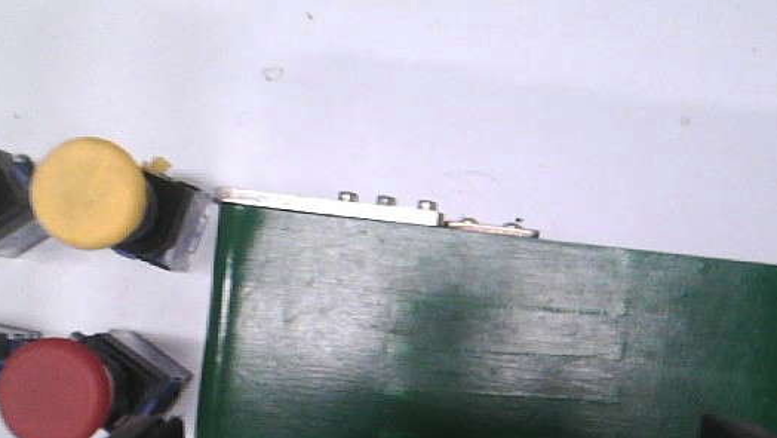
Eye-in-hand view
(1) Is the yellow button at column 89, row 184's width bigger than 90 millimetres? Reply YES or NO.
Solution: NO
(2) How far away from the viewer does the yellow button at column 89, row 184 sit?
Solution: Approx. 25 centimetres
